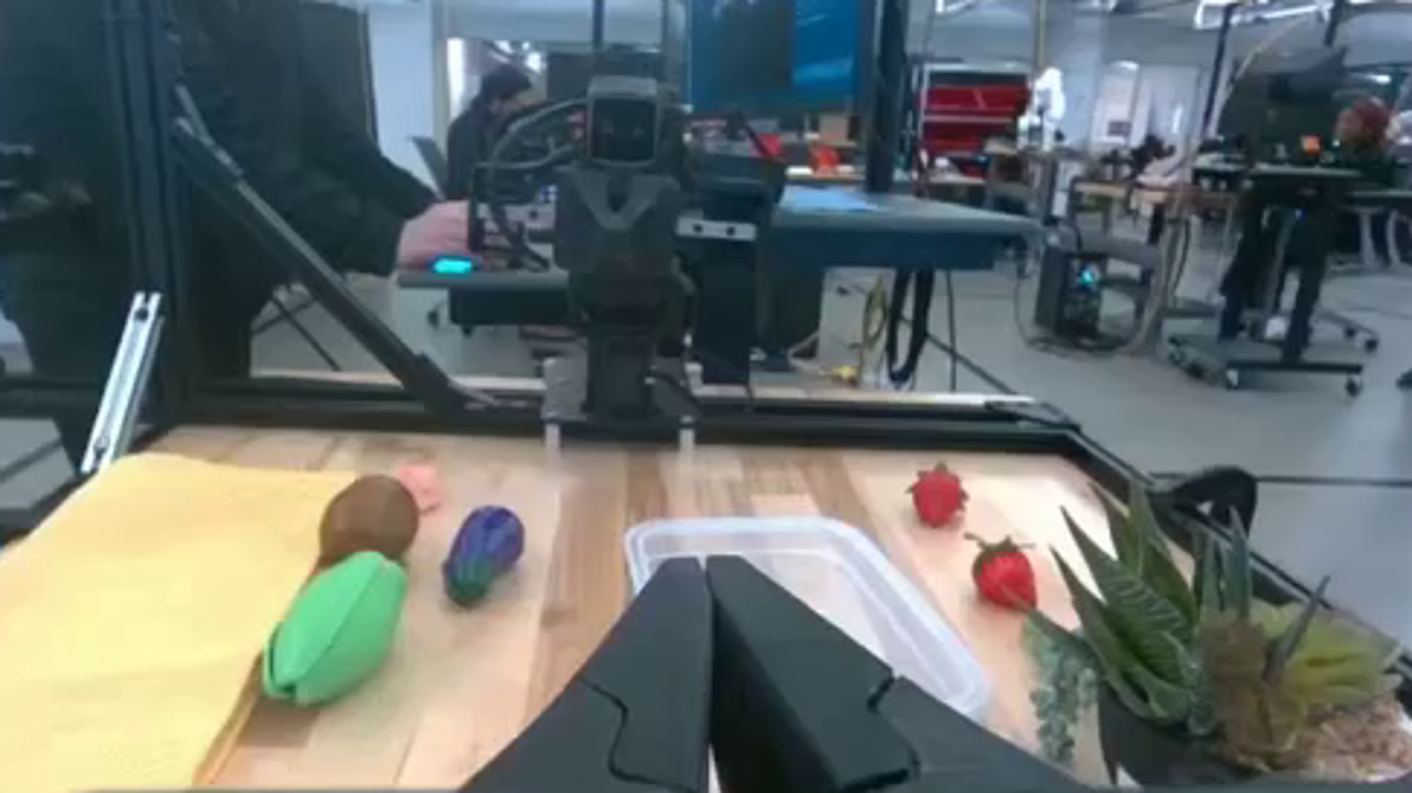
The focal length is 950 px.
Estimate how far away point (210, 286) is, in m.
0.79
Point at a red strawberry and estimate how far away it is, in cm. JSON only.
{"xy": [936, 486], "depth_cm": 62.9}
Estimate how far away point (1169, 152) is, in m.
4.89
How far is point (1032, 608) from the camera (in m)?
0.47
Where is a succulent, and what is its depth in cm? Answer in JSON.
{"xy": [1227, 669], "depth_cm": 30.0}
